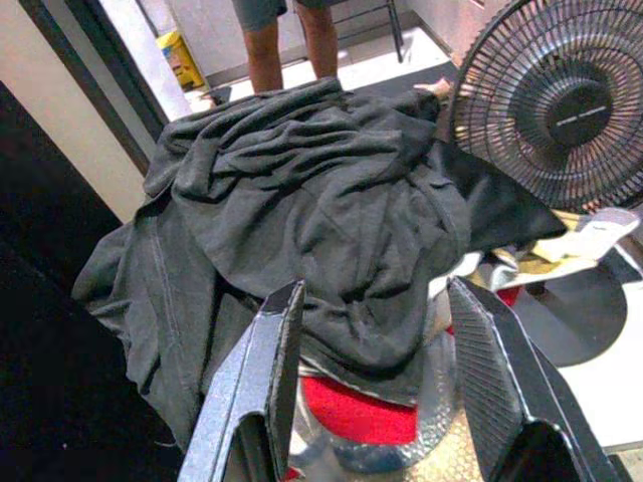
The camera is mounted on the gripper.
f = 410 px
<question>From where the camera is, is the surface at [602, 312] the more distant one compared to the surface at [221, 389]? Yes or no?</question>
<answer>Yes</answer>
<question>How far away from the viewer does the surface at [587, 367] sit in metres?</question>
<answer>0.723 m</answer>
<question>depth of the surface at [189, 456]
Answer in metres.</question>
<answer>0.063 m</answer>
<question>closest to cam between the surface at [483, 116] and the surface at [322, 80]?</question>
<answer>The surface at [322, 80]</answer>
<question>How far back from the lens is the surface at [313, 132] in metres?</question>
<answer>0.274 m</answer>
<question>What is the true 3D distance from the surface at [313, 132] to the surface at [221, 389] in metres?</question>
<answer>0.226 m</answer>
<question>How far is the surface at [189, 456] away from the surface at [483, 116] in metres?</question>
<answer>0.548 m</answer>
